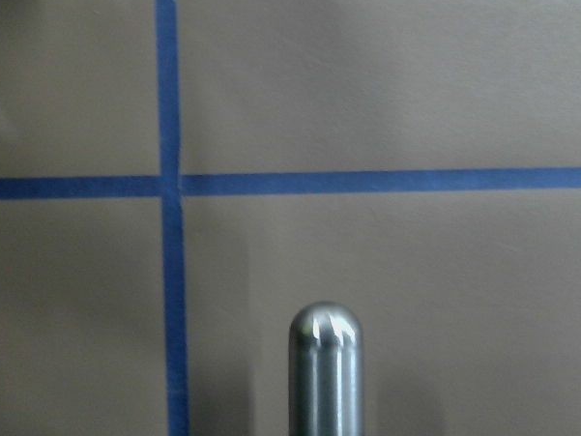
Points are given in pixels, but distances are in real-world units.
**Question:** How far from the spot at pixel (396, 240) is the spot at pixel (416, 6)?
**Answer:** Around 4.1 in.

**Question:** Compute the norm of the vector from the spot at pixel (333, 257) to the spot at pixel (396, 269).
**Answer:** I'd say 1.1 in.

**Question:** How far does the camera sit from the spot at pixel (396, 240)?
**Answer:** About 7.7 in from the camera.

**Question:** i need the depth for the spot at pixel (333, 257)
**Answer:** About 7.7 in.

